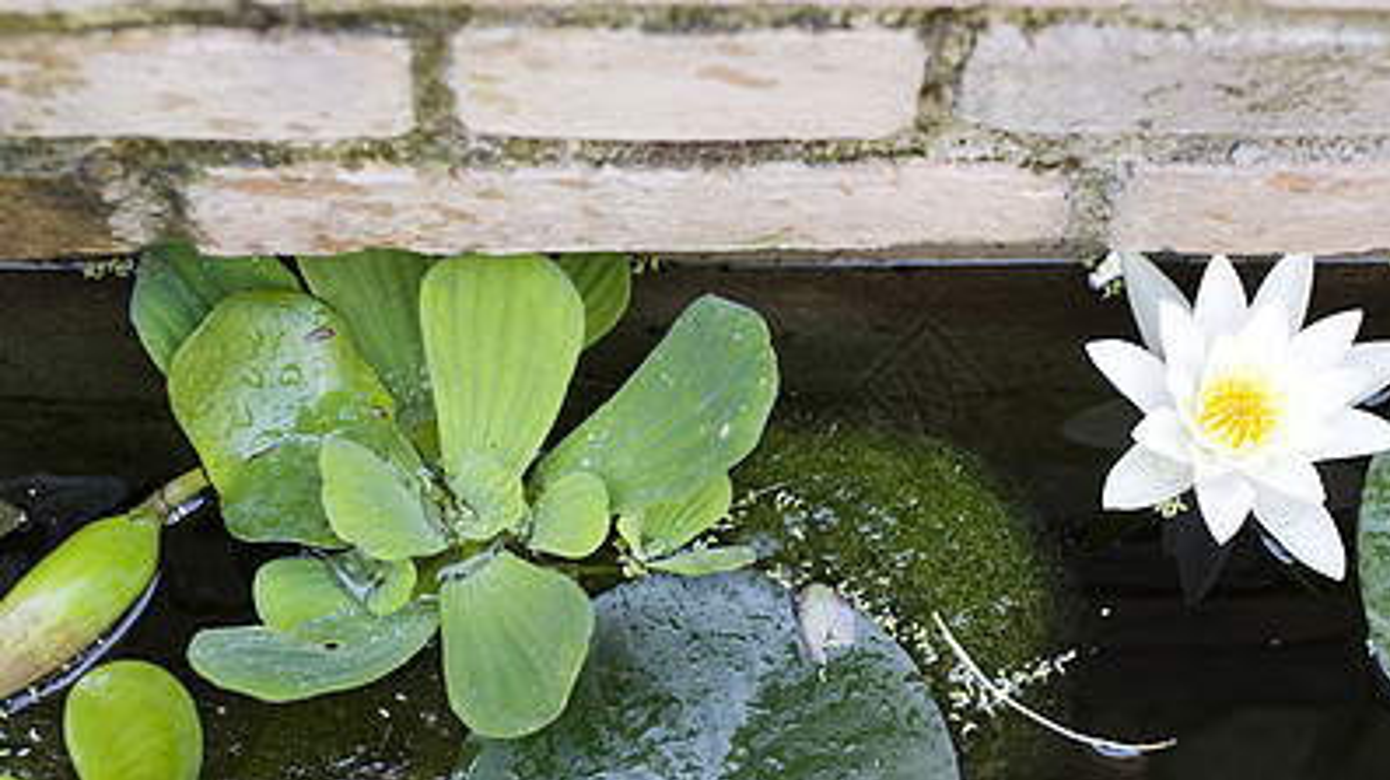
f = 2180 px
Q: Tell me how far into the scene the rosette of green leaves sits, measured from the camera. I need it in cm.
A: 54.9 cm
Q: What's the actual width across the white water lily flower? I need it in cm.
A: 9.0 cm
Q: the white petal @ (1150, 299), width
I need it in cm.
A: 1.2 cm
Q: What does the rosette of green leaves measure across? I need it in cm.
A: 13.4 cm
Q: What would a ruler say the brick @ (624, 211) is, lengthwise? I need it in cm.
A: 21.3 cm
